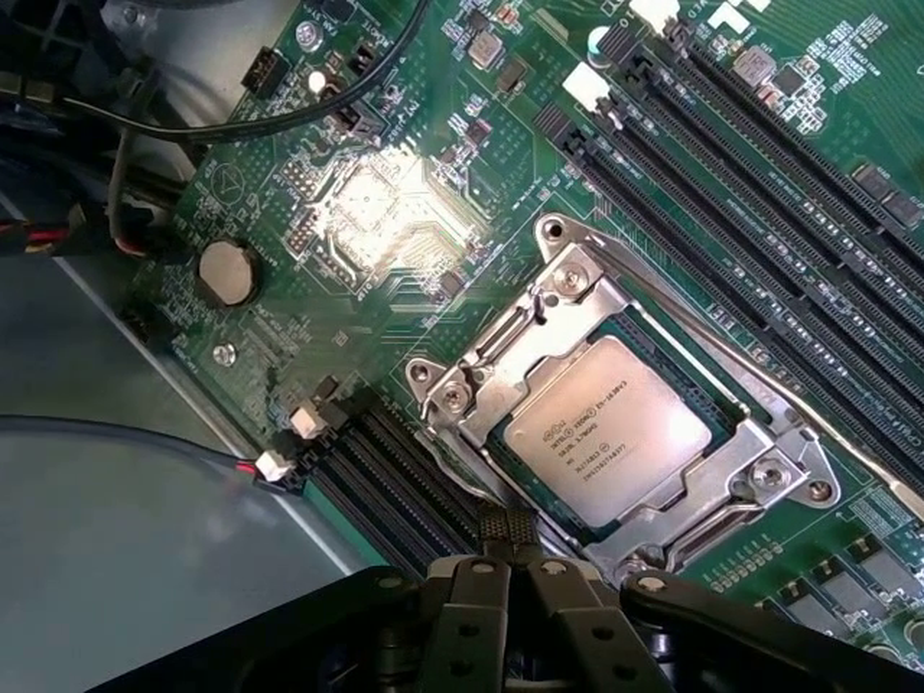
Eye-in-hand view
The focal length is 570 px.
The span of the small square silver cpu at pixel (x=608, y=432) from edge to edge is 0.04 m.
